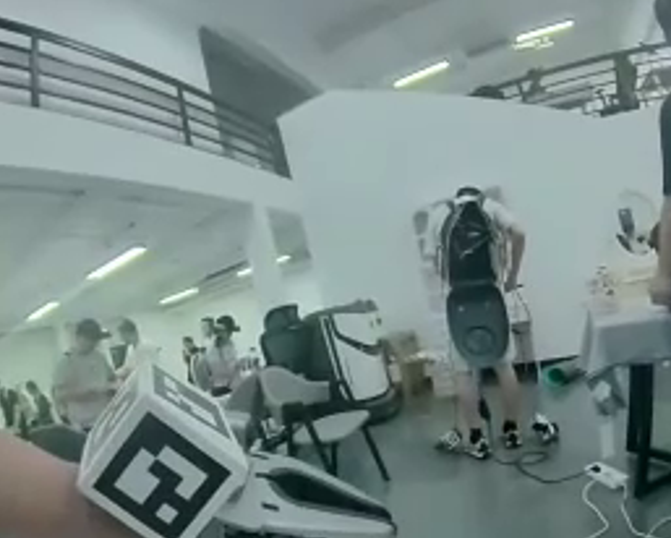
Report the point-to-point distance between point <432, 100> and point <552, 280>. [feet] Approx. 10.4 feet.
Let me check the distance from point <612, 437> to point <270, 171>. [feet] Approx. 20.8 feet.
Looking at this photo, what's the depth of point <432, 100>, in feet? Approx. 19.5 feet.
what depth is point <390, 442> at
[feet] Approx. 13.1 feet.
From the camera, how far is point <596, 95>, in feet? Approx. 23.5 feet.
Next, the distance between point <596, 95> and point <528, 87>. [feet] Approx. 4.5 feet.
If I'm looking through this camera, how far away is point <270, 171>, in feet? Approx. 23.1 feet.
